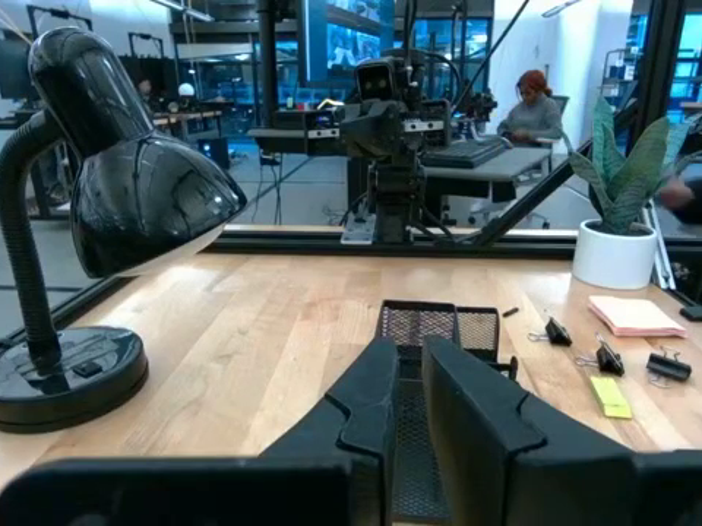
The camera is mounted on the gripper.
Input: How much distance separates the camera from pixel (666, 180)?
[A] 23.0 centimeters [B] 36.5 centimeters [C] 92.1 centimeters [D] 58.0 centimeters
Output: [D] 58.0 centimeters
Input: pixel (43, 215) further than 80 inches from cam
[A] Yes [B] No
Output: [A] Yes
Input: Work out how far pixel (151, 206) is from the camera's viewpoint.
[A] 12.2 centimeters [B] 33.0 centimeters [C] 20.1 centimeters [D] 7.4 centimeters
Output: [B] 33.0 centimeters
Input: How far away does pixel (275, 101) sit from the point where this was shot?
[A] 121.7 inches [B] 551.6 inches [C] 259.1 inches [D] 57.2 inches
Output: [D] 57.2 inches
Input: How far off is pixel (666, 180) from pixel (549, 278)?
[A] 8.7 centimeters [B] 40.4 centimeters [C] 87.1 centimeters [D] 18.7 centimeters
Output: [D] 18.7 centimeters
